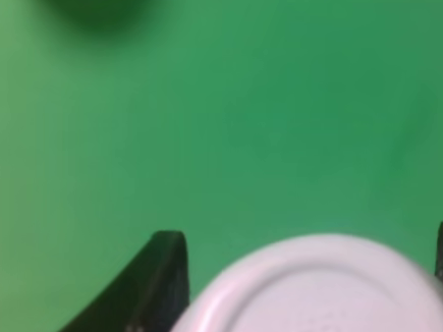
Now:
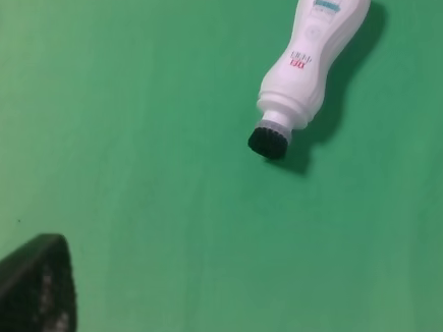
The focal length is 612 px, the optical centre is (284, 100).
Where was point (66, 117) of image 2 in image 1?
[235, 222]
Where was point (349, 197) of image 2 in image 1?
out of view
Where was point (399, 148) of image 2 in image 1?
out of view
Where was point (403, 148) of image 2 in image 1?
out of view
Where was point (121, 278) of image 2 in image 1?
out of view
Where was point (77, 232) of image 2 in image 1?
out of view
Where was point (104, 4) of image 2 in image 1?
[339, 49]
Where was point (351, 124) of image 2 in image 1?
out of view
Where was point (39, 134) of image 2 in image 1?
[190, 234]
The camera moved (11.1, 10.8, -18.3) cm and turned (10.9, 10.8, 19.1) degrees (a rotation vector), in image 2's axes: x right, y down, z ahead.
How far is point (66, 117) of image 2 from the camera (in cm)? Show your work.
Match in image 1: (235, 222)
Lens distortion: small
Corrected for the turn = (235, 222) rotated by (-10.9, -10.8, -19.1) degrees = (179, 384)
Disparity in y = 384 - 117 = 267 px
Pixels from centre = 384 - 100 = 284 px
Depth = (focal length × move down - pixels from centre × move ahead) / disparity = (612 × 10.8 - 284 × (-18.3)) / 267 = (6609.6 - (-5197.2)) / 267 = 11806.8 / 267 = 44.2 cm
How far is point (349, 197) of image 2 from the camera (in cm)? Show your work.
Match in image 1: out of view, so can't triangulate
Depth ≈ 41.1 cm
